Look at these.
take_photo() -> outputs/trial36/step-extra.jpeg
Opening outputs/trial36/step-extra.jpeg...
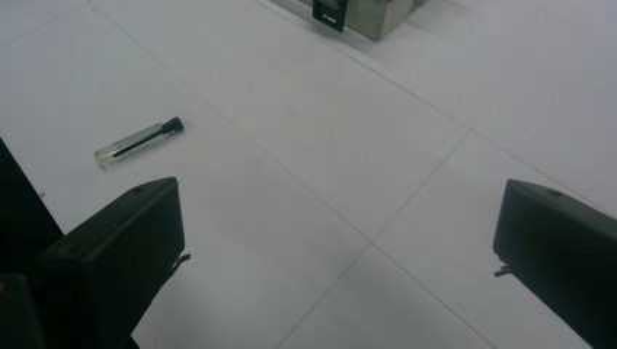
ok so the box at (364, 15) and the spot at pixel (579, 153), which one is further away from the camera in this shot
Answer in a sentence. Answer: The box at (364, 15) is the more distant one.
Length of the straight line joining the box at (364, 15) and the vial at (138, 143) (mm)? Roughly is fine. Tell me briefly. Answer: Around 165 mm, point to point.
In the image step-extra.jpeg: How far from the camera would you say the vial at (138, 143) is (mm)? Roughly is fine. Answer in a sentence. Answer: I'd say 187 mm.
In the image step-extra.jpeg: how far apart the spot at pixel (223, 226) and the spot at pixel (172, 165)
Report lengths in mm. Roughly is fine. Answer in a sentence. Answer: I'd say 52 mm.
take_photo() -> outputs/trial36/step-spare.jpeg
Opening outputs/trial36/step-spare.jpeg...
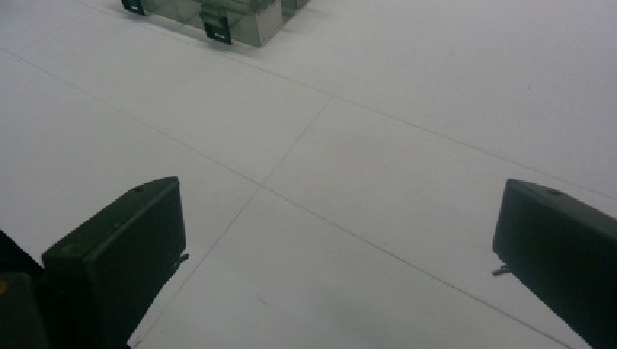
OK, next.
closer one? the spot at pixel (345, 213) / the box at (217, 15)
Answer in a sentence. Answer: The spot at pixel (345, 213) is closer.
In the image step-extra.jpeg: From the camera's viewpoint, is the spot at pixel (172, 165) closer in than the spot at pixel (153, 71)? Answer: yep
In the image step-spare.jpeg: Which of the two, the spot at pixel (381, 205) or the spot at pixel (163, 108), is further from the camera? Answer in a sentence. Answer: The spot at pixel (163, 108) is the farther one.
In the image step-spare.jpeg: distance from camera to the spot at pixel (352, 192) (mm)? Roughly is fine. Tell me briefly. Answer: 197 mm or so.
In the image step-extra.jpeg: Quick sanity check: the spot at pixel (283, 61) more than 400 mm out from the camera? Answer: nope
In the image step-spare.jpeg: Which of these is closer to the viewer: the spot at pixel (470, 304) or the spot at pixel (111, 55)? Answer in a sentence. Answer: The spot at pixel (470, 304) is closer.
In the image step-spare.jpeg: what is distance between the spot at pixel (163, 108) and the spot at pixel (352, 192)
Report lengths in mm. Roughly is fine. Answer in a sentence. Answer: It comes to 165 mm.
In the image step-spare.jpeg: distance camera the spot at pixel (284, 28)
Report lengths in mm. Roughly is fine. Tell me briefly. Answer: 297 mm, roughly.
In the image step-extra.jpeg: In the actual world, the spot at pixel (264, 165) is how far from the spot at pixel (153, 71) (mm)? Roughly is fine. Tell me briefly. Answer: About 116 mm apart.
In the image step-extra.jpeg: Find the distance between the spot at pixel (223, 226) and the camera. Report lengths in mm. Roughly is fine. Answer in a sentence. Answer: The spot at pixel (223, 226) sits about 168 mm away.
